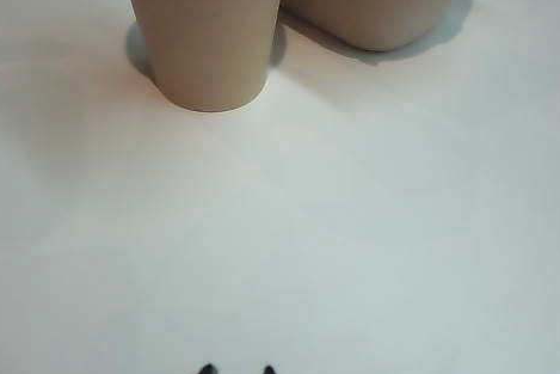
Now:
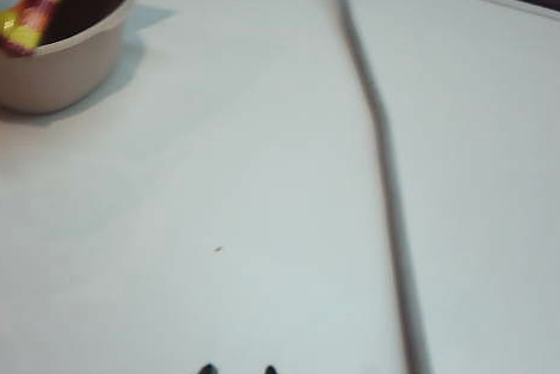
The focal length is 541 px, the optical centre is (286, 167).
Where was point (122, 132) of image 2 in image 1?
[451, 88]
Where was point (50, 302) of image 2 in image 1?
[385, 253]
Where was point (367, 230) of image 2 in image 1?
out of view
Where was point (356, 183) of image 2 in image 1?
out of view
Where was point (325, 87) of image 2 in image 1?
out of view
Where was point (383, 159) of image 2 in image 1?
out of view
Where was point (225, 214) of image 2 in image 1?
out of view
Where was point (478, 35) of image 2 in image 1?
out of view
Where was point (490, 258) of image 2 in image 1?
out of view
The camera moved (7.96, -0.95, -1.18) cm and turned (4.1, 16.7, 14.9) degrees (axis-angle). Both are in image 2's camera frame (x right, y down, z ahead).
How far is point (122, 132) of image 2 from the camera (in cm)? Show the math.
Same point in image 1: (451, 88)
Lens distortion: small
Corrected for the turn = (451, 88) rotated by (-4.1, -16.7, -14.9) degrees = (270, 111)
Disparity in x = 270 - 122 = 148 px
Pixels from centre = 270 - 286 = -16 px
Depth = (focal length * move right - pixels from centre * move ahead) / disparity = (541 * 7.96 - (-16) * (-1.18)) / 148 = (4306.36 - 18.88) / 148 = 4287.48 / 148 = 29.0 cm
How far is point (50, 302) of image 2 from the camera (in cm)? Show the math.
Same point in image 1: (385, 253)
Lens distortion: small
Corrected for the turn = (385, 253) rotated by (-4.1, -16.7, -14.9) degrees = (252, 283)
Disparity in x = 252 - 50 = 202 px
Pixels from centre = 252 - 286 = -34 px
Depth = (focal length * move right - pixels from centre * move ahead) / disparity = (541 * 7.96 - (-34) * (-1.18)) / 202 = (4306.36 - 40.12) / 202 = 4266.24 / 202 = 21.1 cm
